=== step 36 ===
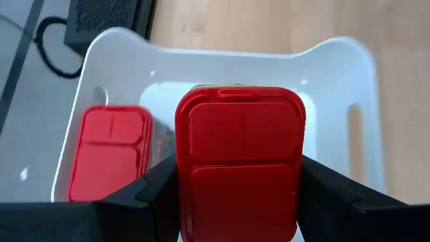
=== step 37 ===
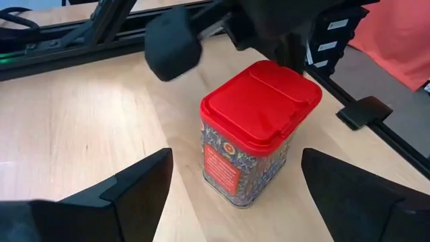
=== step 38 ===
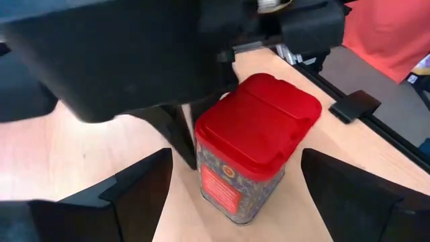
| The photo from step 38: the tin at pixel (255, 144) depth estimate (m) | 0.10 |
